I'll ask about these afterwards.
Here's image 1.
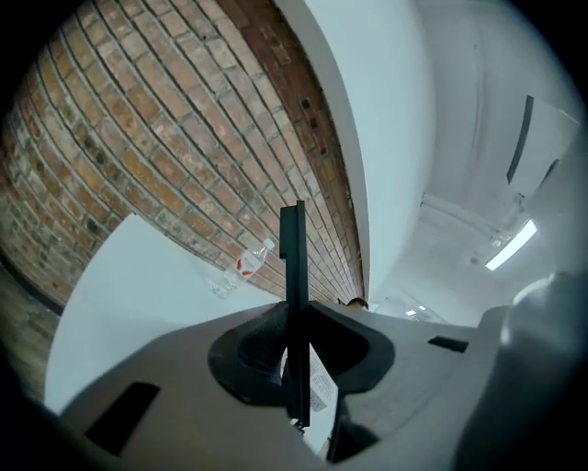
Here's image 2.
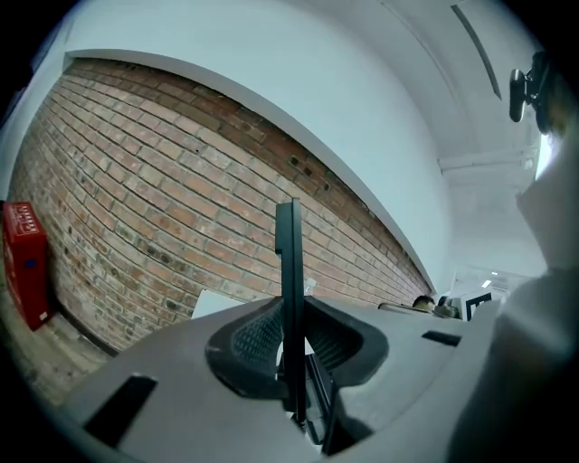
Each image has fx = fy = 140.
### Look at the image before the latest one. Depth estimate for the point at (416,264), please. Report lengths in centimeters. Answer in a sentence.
The point at (416,264) has a depth from the camera of 197 cm.

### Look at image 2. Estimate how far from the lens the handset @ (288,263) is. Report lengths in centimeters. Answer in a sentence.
Measured from the camera, the handset @ (288,263) is 11 cm away.

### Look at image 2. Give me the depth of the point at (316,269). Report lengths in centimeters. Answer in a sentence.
Measured from the camera, the point at (316,269) is 64 cm away.

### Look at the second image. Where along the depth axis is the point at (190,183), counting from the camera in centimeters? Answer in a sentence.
The range from the camera to the point at (190,183) is 41 cm.

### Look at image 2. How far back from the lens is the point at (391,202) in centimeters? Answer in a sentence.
Along the camera's viewing axis, the point at (391,202) is 62 cm out.

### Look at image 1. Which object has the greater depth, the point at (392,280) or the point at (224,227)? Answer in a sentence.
Of the two, the point at (392,280) and the point at (224,227), the farther is the point at (392,280).

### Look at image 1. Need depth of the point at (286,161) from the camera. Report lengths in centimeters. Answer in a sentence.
The point at (286,161) appears at a camera distance of 46 cm.

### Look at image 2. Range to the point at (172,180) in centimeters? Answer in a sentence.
The point at (172,180) is at a depth of 38 cm.

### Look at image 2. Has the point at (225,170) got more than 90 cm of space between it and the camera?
no

